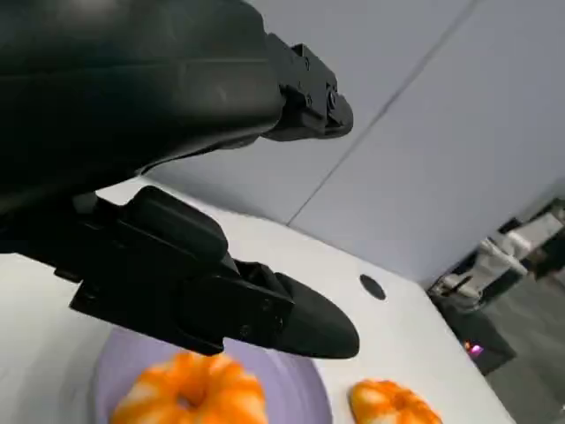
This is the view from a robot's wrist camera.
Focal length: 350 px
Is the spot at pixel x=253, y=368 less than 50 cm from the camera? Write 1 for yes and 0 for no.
1
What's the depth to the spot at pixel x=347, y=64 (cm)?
Depth: 40.4 cm.
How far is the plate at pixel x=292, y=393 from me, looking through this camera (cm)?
It's roughly 30.9 cm from the lens.
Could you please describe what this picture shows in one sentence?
A black robotic gripper is above a white table, with a ring-shaped orange-and-white item on a purple plate and a similar item on the table to the right.
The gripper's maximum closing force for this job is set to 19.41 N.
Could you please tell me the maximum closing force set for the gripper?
The maximum closing force is set to 19.41 N.
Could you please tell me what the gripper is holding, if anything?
The gripper does not appear to be holding anything.
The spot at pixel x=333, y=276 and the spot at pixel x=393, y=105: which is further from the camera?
I'd go with the spot at pixel x=333, y=276.
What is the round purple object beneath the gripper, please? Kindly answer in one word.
Plate
